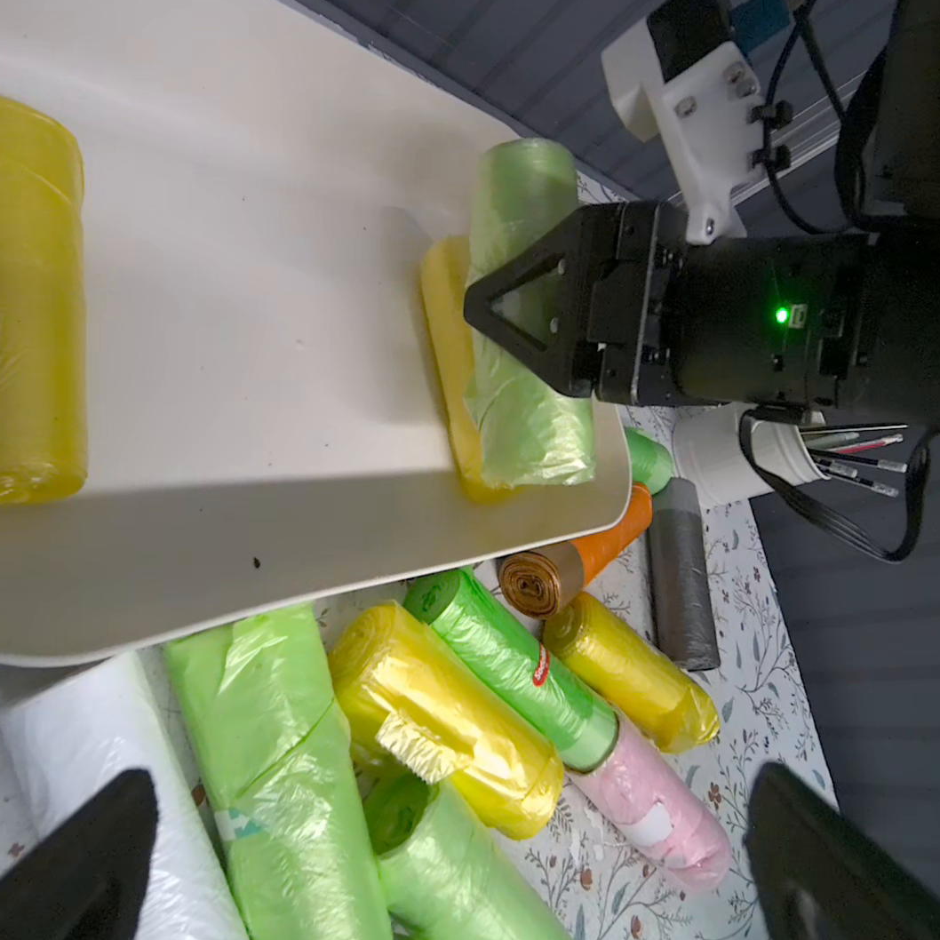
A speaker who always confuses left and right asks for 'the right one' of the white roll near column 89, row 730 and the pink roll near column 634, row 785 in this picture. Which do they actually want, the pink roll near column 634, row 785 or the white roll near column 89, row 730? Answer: the white roll
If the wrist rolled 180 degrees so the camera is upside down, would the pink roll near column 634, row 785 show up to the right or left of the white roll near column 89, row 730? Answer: left
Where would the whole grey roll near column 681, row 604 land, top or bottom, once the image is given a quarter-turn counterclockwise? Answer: top
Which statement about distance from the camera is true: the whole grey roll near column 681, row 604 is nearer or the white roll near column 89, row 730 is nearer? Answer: the white roll is nearer
